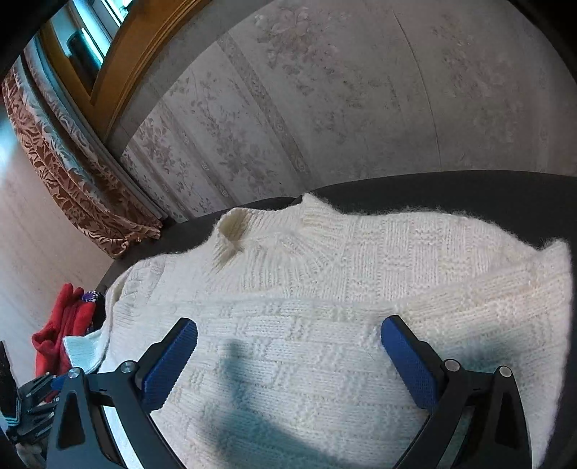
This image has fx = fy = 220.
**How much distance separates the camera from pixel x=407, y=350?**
Approx. 7.9 cm.

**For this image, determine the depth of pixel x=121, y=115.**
Approx. 31.1 cm.

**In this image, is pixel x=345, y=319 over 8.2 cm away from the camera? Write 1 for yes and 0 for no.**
1

